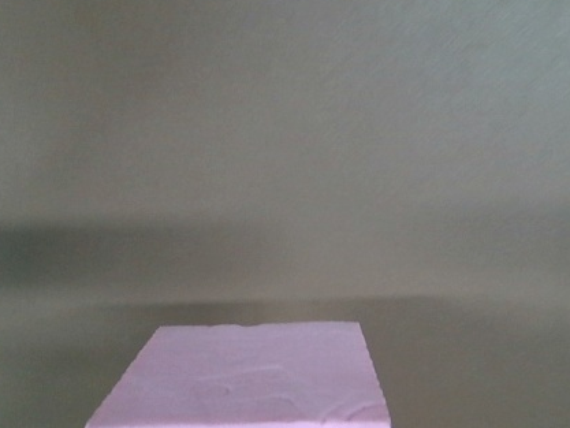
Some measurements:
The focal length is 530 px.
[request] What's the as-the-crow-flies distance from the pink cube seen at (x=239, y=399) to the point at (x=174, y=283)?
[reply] 14.4 centimetres
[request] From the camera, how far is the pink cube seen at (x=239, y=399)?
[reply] 11.3 centimetres
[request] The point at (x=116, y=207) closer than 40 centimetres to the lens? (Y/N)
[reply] Y
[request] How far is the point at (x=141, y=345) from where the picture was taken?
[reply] 25.7 centimetres
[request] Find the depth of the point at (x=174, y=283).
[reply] 25.1 centimetres
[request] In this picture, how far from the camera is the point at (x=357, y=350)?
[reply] 14.2 centimetres
